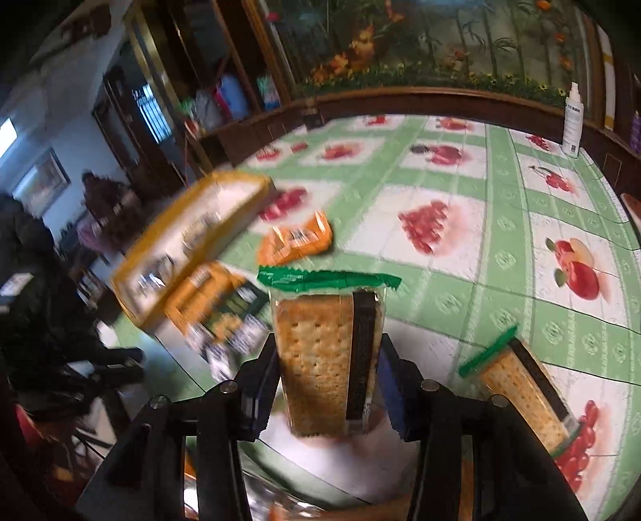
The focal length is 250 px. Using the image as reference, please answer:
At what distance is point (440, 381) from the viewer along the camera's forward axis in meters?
0.15

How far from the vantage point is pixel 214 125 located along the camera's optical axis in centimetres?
147.7

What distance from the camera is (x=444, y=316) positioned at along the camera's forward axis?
18.1 cm

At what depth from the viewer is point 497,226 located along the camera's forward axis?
22.3cm

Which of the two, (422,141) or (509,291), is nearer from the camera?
(509,291)

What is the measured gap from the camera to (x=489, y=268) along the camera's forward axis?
19.4 cm

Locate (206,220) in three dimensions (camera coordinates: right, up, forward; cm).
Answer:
(-17.3, 8.0, 31.8)

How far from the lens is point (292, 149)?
52.5 cm

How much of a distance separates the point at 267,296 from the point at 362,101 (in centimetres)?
127.7

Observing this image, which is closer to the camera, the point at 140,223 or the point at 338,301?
the point at 338,301

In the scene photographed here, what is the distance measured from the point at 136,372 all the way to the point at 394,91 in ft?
4.45

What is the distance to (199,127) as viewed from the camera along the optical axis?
1.52 metres

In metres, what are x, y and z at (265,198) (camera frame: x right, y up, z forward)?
(-0.094, 0.119, 0.355)

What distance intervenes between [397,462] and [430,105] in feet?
4.31

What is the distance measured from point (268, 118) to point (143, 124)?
2.76 meters

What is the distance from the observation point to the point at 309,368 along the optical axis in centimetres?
10.3
